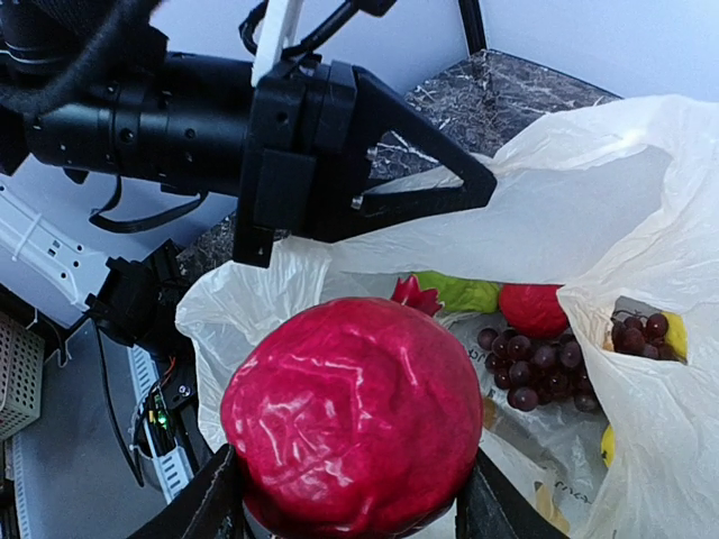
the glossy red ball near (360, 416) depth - 0.076 metres
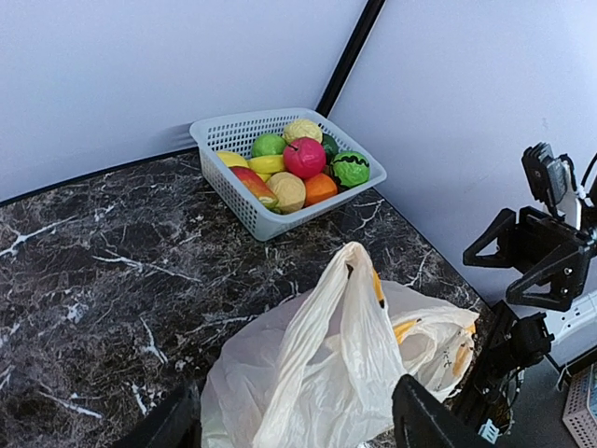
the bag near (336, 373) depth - 0.188 metres
